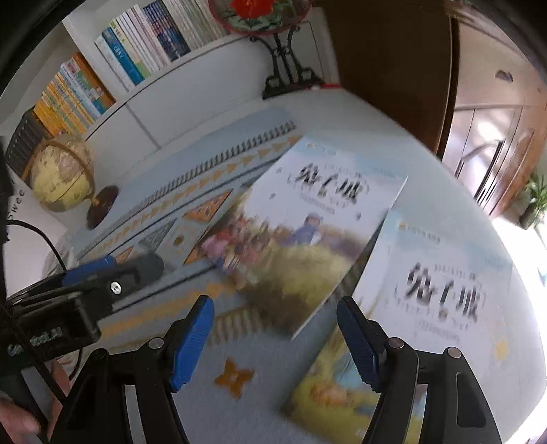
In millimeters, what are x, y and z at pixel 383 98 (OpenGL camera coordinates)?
(223, 262, -350)

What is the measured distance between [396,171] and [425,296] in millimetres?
161

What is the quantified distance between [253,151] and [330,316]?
27.4cm

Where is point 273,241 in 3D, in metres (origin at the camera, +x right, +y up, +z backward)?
(0.000, -0.021, -0.231)

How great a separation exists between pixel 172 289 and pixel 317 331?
18.2cm

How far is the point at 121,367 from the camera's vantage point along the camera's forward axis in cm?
5.5

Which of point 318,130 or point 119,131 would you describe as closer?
point 318,130

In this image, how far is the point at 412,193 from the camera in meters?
0.215

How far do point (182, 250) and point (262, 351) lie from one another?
169 mm

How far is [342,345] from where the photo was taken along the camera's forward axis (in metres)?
0.152

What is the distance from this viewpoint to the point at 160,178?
401 mm

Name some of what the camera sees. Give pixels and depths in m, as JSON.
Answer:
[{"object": "patterned table mat", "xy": [236, 375], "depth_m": 0.164}]

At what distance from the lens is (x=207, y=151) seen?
1.293ft

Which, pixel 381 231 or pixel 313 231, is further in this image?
pixel 313 231

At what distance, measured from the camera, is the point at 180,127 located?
49.0cm

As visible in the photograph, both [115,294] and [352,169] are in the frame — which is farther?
[352,169]

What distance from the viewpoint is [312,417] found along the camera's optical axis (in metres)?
0.123

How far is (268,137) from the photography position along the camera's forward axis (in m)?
0.355
